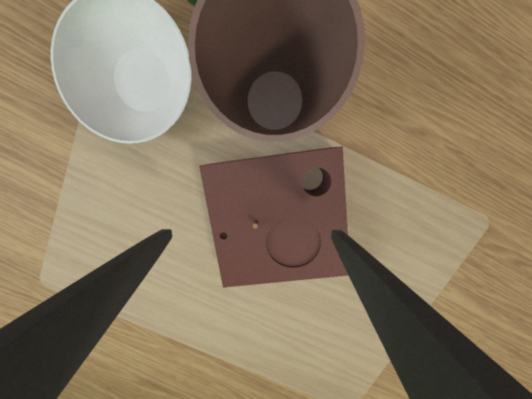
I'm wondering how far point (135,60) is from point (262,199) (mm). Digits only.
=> 165
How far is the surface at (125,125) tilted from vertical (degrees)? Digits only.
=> 49
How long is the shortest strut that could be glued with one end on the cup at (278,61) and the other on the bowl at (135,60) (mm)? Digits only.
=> 34
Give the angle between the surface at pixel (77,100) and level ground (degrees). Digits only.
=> 55
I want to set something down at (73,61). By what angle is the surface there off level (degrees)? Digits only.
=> 49
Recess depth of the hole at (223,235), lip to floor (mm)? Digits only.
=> 6
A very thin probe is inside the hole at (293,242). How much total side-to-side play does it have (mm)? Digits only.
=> 47
